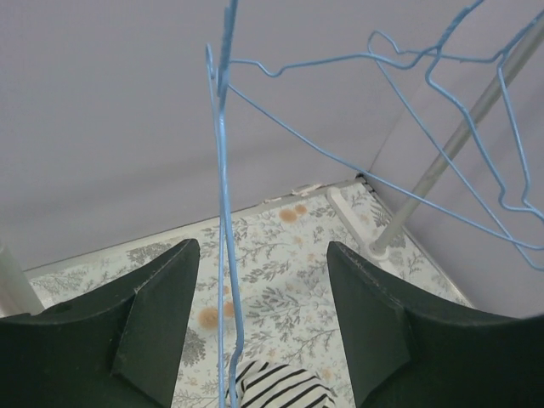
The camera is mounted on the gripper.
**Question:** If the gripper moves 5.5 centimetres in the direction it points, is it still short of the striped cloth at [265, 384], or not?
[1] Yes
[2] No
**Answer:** 2

